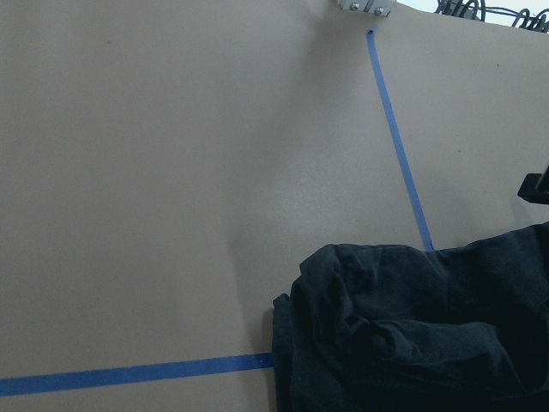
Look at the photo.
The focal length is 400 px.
What's the range from the camera to the surface at <139, 322> (centimeters)? Round it.
~27 cm.
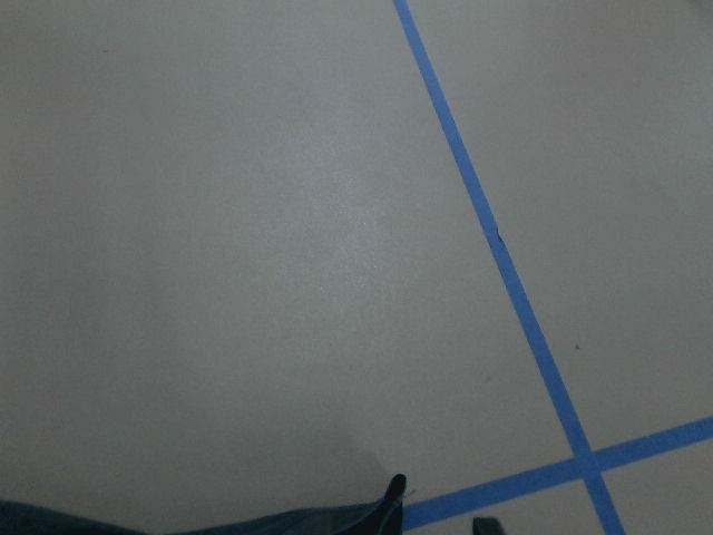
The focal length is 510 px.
What's the range from the camera to the surface at <515, 391> (centimeters)? Round it.
~27 cm.
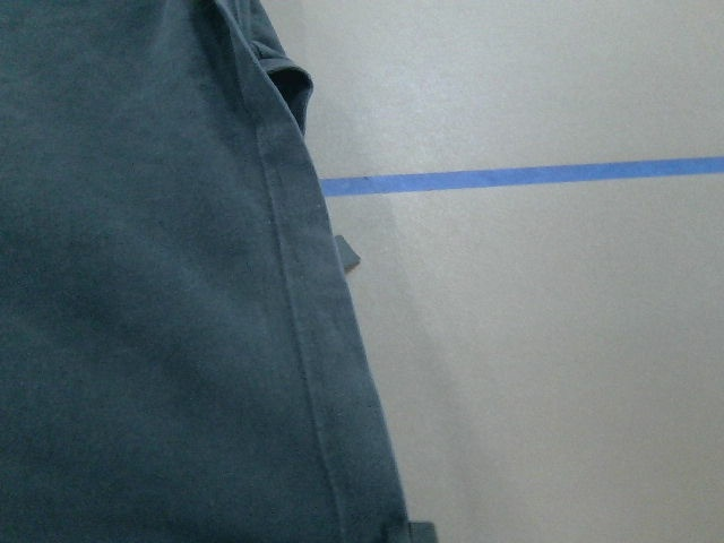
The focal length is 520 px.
What's the range from the camera to the surface at <92, 441> (centimeters)? Round it.
~18 cm.
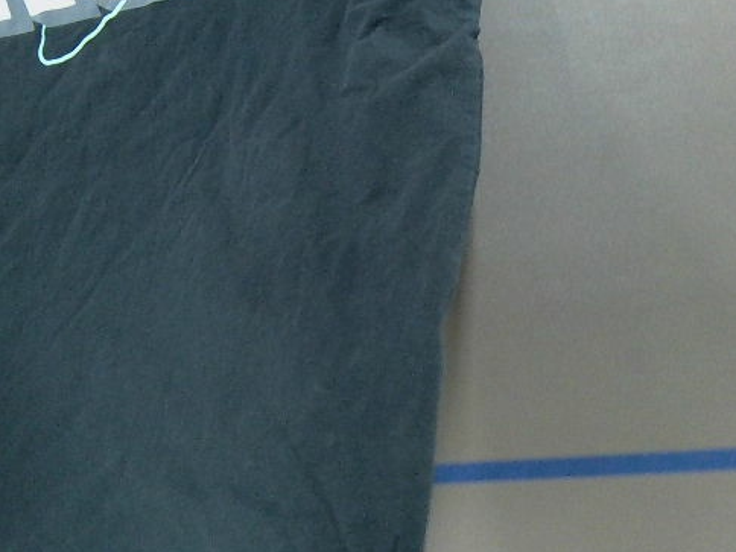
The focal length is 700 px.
What's the range from the camera to the surface at <58, 251> (centimeters)? Round it.
~39 cm.
